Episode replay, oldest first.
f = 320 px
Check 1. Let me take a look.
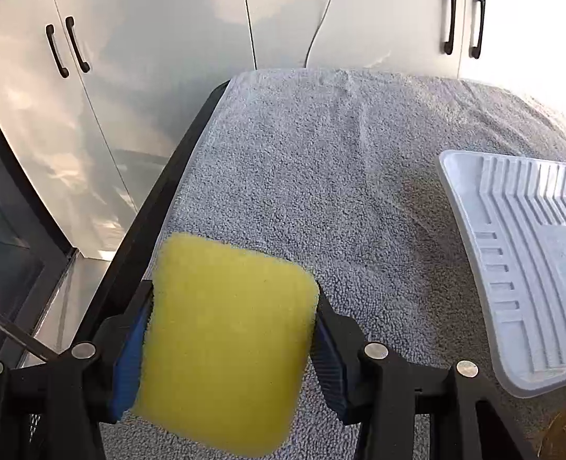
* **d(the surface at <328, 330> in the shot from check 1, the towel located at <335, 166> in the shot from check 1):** 209 millimeters
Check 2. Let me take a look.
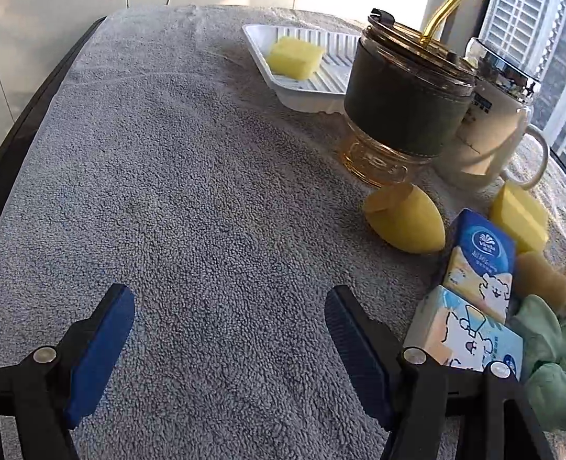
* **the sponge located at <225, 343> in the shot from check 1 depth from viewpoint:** 93 millimeters
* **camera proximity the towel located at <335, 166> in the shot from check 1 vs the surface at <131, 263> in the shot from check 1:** the surface at <131, 263> in the shot from check 1
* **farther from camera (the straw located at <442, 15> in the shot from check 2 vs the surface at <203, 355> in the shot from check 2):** the straw located at <442, 15> in the shot from check 2
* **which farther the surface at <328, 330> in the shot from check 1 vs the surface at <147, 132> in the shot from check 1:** the surface at <147, 132> in the shot from check 1
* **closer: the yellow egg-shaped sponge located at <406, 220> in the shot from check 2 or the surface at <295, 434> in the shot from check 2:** the surface at <295, 434> in the shot from check 2
